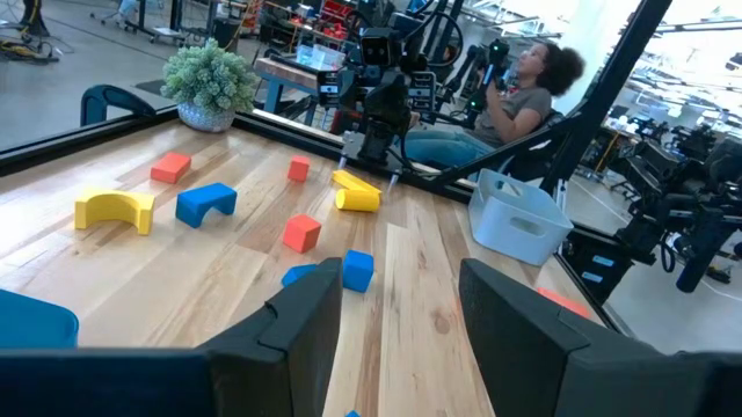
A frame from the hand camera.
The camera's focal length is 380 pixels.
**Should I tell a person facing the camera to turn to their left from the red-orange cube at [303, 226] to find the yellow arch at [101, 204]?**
No

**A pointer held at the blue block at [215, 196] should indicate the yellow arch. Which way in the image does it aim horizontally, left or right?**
Left

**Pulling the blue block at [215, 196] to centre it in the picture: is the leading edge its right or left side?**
Right

